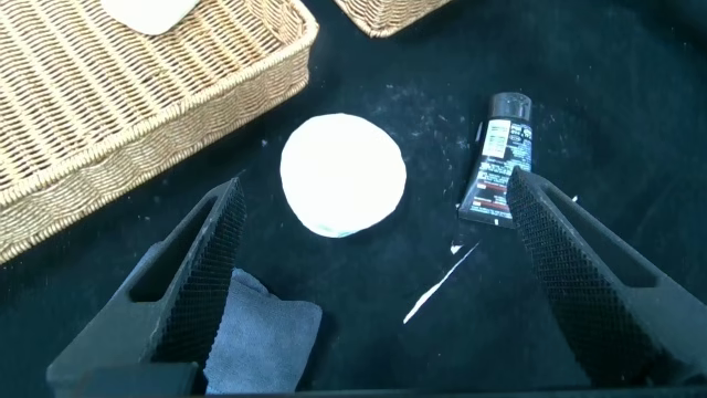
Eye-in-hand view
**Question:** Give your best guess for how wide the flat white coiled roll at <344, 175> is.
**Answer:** Roughly 4.1 inches.

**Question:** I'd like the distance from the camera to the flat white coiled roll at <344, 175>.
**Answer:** Roughly 11.5 inches.

